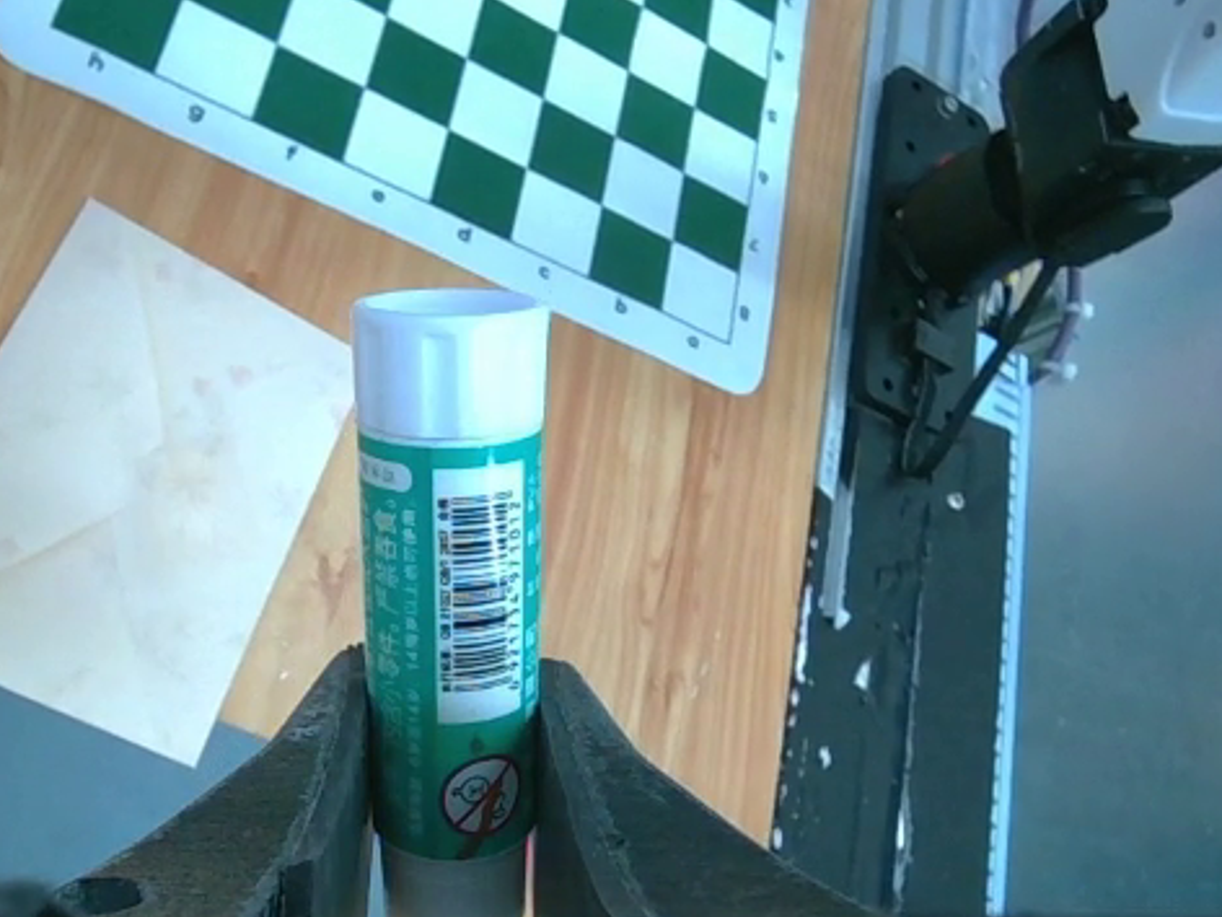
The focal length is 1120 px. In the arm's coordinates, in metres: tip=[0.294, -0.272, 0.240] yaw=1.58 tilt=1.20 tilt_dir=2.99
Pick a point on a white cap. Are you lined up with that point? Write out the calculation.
White cap: pixel (451, 897)
Going straight down, the gripper lands at: (175, 780)
Error right in the picture ≈ -0.007 m, after correcting for the viewing angle (in raw pixels, the point is right of the landing spot)
Error up in the picture ≈ -0.027 m
Picture right, in the arm's axes = (cos(yaw), sin(yaw)) = (cos(1.58), sin(1.58)) = (-0.009, 1.000)
Picture up, in the arm's axes = (-sin(yaw), cos(yaw)) = (-1.000, -0.009)
Move = error right × picture right + error up × picture up = -0.007 × (-0.009, 1.000) + (-0.027) × (-1.000, -0.009) = (0.027, -0.007) m
Target = tip + move = (0.294, -0.272) + (0.027, -0.007) = (0.321, -0.279) m
Distance to move = √(0.027² + (-0.007)²) = 0.028 m
Lined up (within 0.02 m)? 0.028 ≥ 0.02, so no
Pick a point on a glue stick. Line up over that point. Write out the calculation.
Glue stick: pixel (451, 343)
Going straight down, the gripper lands at: (175, 780)
Error right in the picture ≈ -0.021 m, after correcting for the viewing angle (in raw pixels, the point is right of the landing spot)
Error up in the picture ≈ 0.023 m
Picture right, in the arm's axes = (cos(yaw), sin(yaw)) = (cos(1.58), sin(1.58)) = (-0.009, 1.000)
Picture up, in the arm's axes = (-sin(yaw), cos(yaw)) = (-1.000, -0.009)
Move = error right × picture right + error up × picture up = -0.021 × (-0.009, 1.000) + 0.023 × (-1.000, -0.009) = (-0.023, -0.021) m
Target = tip + move = (0.294, -0.272) + (-0.023, -0.021) = (0.271, -0.293) m
Distance to move = √((-0.023)² + (-0.021)²) = 0.031 m
Lined up already (within 0.02 m)? 0.031 ≥ 0.02, so no
